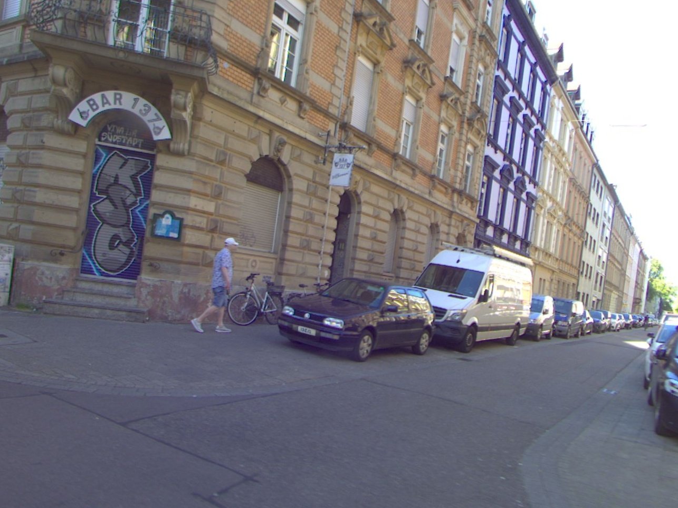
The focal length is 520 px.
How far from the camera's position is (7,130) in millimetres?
10757

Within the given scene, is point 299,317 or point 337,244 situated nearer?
point 299,317

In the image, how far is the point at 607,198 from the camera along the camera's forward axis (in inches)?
2266

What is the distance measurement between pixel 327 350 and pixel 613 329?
129 feet

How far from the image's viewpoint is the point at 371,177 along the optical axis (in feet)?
52.6

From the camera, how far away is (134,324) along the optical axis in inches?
385

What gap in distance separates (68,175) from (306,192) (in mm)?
5417

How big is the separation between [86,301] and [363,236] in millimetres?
8350

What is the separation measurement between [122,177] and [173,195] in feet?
3.57

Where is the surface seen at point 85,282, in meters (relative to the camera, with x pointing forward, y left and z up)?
(10.17, 4.82, -0.53)

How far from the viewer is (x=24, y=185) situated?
1022 cm

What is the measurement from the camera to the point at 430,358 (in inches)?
448

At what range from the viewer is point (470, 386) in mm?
8486

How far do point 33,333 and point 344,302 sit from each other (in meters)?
5.10

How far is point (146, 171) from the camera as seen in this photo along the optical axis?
1069cm

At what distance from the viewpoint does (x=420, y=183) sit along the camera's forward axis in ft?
62.4

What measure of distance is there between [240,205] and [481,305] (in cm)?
664

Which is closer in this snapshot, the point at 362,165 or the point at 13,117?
the point at 13,117

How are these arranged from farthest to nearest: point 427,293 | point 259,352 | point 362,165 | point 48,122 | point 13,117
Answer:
point 362,165 → point 427,293 → point 13,117 → point 48,122 → point 259,352

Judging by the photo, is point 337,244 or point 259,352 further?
point 337,244

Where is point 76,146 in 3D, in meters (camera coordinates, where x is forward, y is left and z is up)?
(10.06, 4.87, 1.93)

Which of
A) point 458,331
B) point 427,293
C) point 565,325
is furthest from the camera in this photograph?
point 565,325

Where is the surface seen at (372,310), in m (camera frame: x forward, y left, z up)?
(9.58, -0.63, -1.01)
